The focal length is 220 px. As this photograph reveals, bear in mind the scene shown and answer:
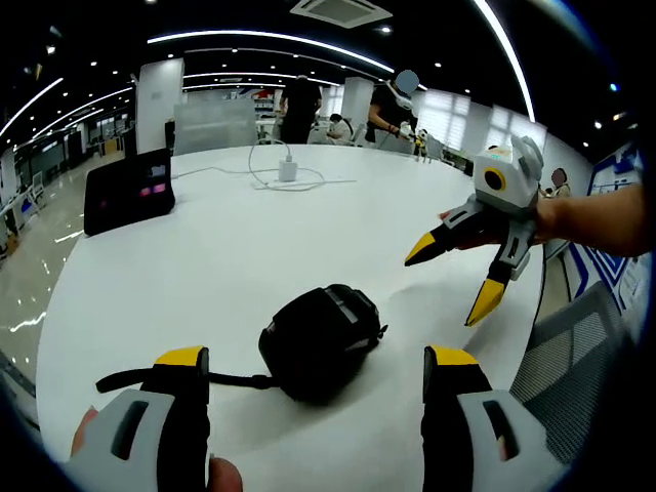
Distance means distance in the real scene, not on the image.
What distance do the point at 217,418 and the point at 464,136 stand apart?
5.88m

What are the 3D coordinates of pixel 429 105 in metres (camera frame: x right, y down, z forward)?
(2.936, -3.928, 4.406)

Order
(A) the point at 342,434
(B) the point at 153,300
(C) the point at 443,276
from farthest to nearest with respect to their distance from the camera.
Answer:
1. (C) the point at 443,276
2. (B) the point at 153,300
3. (A) the point at 342,434

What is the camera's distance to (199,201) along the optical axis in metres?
0.41

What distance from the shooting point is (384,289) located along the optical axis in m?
0.27

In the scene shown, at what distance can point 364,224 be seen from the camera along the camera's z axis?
39.8 centimetres

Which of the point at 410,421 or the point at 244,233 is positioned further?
the point at 244,233

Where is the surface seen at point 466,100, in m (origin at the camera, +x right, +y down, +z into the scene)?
(3.514, -3.604, 3.443)

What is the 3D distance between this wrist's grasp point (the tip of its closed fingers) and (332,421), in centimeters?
7.9

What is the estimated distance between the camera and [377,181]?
2.134 ft

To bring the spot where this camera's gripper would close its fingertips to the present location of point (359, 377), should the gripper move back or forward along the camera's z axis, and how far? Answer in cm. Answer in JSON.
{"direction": "forward", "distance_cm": 5.2}

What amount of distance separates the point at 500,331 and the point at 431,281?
0.448 feet

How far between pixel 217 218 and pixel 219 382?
28.8cm

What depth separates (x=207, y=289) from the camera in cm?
22.6

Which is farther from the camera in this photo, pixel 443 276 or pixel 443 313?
pixel 443 276

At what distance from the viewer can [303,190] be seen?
0.51m

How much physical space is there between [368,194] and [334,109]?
657.5 cm

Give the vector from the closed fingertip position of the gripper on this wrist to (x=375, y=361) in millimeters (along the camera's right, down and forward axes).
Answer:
(47, 47, 67)

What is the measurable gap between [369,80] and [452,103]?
7.682ft

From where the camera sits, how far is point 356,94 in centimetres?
481.3

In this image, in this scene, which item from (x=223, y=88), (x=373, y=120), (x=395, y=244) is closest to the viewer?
(x=395, y=244)

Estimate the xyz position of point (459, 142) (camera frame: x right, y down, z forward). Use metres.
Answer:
(3.364, -2.605, 4.060)

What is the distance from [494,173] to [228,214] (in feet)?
1.33

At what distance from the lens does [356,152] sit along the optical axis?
43.12 inches

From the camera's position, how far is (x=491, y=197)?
6.90 inches

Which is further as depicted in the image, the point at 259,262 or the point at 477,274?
the point at 477,274

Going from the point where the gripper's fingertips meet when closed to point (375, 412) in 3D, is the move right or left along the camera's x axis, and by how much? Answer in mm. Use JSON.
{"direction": "right", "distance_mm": 41}
